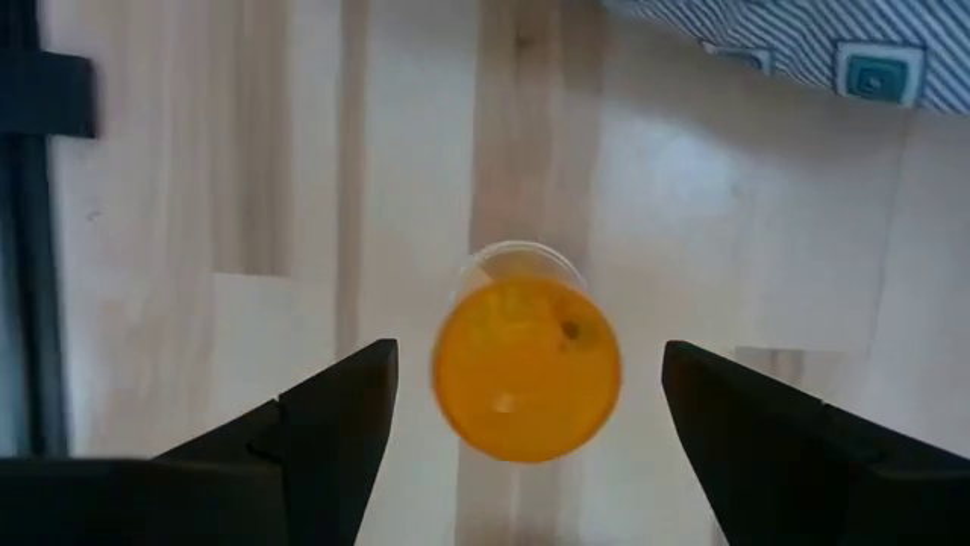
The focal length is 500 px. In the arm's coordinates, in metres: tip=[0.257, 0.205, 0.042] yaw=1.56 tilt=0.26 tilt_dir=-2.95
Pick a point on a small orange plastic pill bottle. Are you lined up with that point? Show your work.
Small orange plastic pill bottle: pixel (528, 372)
Going straight down, the gripper lands at: (532, 359)
Error right in the image ≈ -0.001 m
Error up in the image ≈ 0.002 m
Image right, in the arm's axes = (cos(yaw), sin(yaw)) = (cos(1.56), sin(1.56)) = (0.011, 1.000)
Image up, in the arm's axes = (-sin(yaw), cos(yaw)) = (-1.000, 0.011)
Move = error right × image right + error up × image up = -0.001 × (0.011, 1.000) + 0.002 × (-1.000, 0.011) = (-0.002, -0.001) m
Goal = tip + move = (0.257, 0.205) + (-0.002, -0.001) = (0.255, 0.204) m
Distance to move = √((-0.002)² + (-0.001)²) = 0.002 m
Lined up (within 0.02 m)? 0.002 < 0.02, so yes
